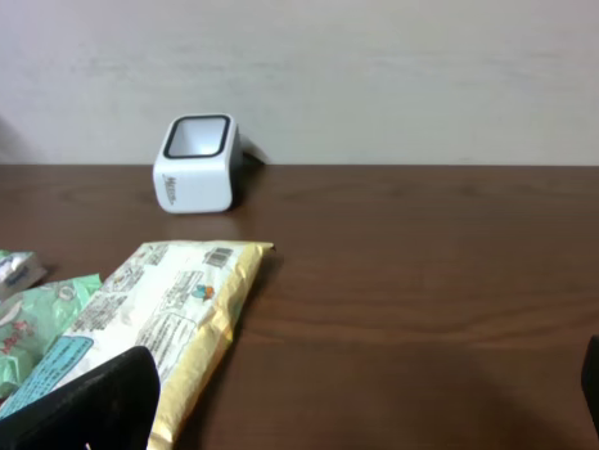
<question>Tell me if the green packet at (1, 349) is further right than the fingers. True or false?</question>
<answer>False.</answer>
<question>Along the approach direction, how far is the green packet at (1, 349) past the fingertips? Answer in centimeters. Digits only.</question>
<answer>14.2</answer>
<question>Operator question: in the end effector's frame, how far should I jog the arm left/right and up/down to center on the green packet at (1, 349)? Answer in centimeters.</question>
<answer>left: 23.9, down: 11.4</answer>
